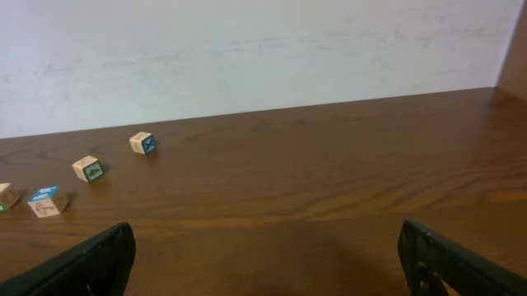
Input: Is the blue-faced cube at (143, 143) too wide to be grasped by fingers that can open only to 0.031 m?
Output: Yes
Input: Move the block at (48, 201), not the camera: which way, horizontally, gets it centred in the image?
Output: Right
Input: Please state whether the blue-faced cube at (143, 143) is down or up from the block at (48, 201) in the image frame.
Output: Up
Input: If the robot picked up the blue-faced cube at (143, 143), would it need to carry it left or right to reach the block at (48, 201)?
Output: Left
